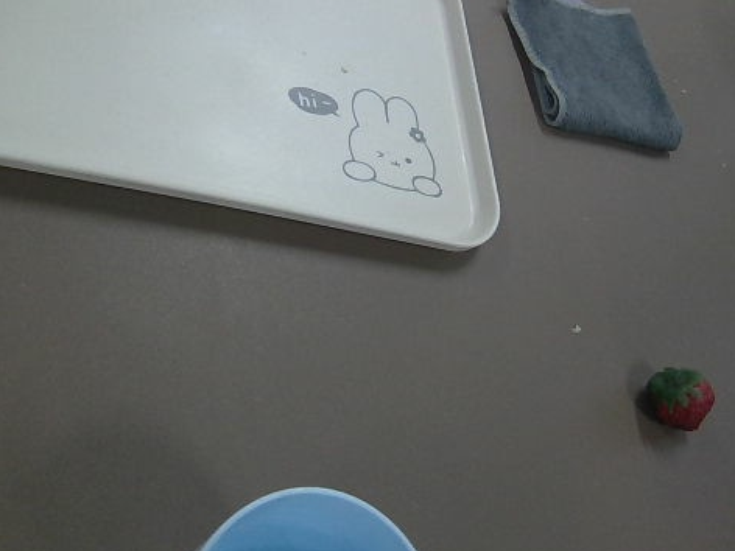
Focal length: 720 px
> Tell which is farther away: the point at (536, 407) or the point at (268, 453).
A. the point at (268, 453)
B. the point at (536, 407)
B
> Given the point at (439, 519) and the point at (523, 108), return the one closer to the camera.
A. the point at (523, 108)
B. the point at (439, 519)
B
> From the camera, how far is the point at (47, 505)?
A. 477mm
B. 240mm
C. 121mm
D. 949mm
B
> How far off is the point at (523, 108) from the point at (536, 407)?
A. 31mm
B. 202mm
C. 58mm
D. 108mm
B
> Tell me the distance between the camera and the point at (477, 268).
A. 56mm
B. 202mm
C. 384mm
D. 106mm
C
> What's the range from the camera to the point at (287, 3)?
A. 277mm
B. 399mm
C. 576mm
D. 192mm
B
